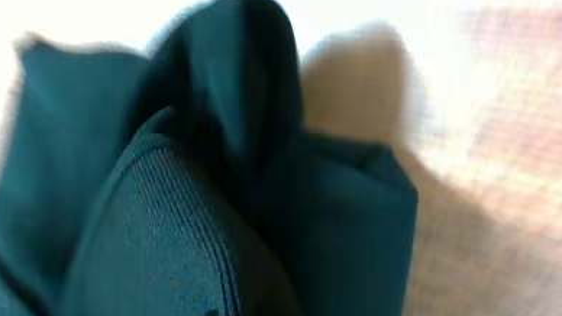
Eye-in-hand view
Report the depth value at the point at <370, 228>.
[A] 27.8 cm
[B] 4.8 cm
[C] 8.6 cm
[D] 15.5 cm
[D]
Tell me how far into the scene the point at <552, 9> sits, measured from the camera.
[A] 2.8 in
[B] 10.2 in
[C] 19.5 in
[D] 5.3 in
[D]
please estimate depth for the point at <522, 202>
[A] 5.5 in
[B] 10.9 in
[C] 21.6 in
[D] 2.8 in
[A]
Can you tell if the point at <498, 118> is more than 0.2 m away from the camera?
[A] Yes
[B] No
[B]
